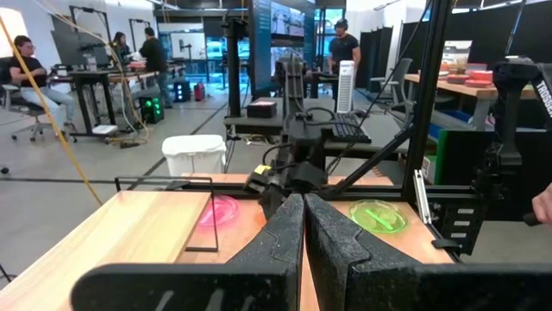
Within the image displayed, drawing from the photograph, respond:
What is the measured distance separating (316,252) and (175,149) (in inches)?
83.11

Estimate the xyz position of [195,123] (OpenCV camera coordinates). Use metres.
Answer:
(-1.376, -0.586, 4.633)

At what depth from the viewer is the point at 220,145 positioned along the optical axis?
2.077 m

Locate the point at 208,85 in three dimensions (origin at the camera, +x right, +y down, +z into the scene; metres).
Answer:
(-1.368, -1.430, 5.448)

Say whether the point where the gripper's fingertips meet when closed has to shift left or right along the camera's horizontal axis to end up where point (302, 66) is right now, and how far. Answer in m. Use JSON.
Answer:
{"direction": "right", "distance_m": 0.049}

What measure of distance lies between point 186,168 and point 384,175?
1485 mm

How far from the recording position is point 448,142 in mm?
2061

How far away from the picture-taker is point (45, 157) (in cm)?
344.4

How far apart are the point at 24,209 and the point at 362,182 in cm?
289.5

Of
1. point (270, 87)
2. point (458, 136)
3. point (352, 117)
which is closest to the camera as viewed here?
point (270, 87)

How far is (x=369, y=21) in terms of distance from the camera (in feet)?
17.340

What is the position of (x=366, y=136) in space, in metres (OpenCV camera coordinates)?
(0.355, -0.087, 1.131)

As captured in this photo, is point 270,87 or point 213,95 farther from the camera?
point 213,95

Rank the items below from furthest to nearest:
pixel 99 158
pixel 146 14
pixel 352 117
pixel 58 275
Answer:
pixel 146 14
pixel 99 158
pixel 352 117
pixel 58 275

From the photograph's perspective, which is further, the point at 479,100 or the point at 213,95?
the point at 213,95

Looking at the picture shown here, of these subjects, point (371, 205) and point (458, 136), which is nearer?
point (371, 205)

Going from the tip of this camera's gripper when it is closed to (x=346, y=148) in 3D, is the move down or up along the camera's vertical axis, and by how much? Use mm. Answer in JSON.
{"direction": "up", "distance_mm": 58}

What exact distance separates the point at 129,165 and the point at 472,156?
3.379 m

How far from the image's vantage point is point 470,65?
102.20 inches

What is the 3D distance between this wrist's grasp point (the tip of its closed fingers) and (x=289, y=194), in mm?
424

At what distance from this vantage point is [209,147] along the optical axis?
6.785 feet

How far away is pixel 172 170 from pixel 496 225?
2565 millimetres

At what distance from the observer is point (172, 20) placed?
510.8 cm

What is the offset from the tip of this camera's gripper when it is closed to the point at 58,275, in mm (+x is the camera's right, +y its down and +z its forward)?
(-298, 133, 252)

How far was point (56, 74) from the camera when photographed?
3608 millimetres

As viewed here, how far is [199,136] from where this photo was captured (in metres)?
2.217

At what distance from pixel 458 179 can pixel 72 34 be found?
445.1 centimetres
